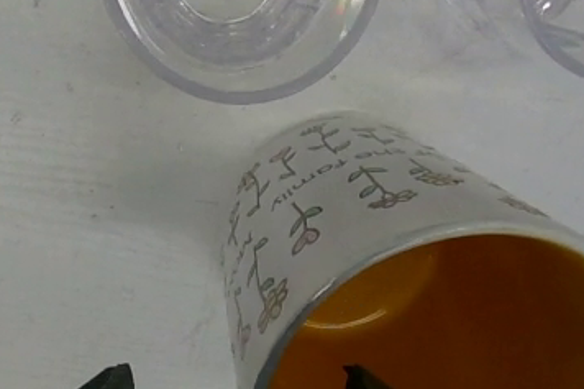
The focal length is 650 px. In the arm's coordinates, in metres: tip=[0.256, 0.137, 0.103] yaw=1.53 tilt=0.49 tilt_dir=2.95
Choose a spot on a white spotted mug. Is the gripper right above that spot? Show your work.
White spotted mug: pixel (376, 256)
Going straight down, the gripper lands at: (235, 365)
Error right in the picture: about 0.024 m
Error up in the picture: about 0.034 m
Picture right, in the arm's axes = (cos(yaw), sin(yaw)) = (cos(1.53), sin(1.53)) = (0.041, 0.999)
Picture up, in the arm's axes = (-sin(yaw), cos(yaw)) = (-0.999, 0.041)
Move = error right * picture right + error up * picture up = 0.024 * (0.041, 0.999) + 0.034 * (-0.999, 0.041) = (-0.033, 0.025) m
Goal = tip + move = (0.256, 0.137) + (-0.033, 0.025) = (0.223, 0.162) m
Distance to move = sqrt((-0.033)^2 + 0.025^2) = 0.041 m
Lined up (within 0.02 m)? 0.041 >= 0.02, so no
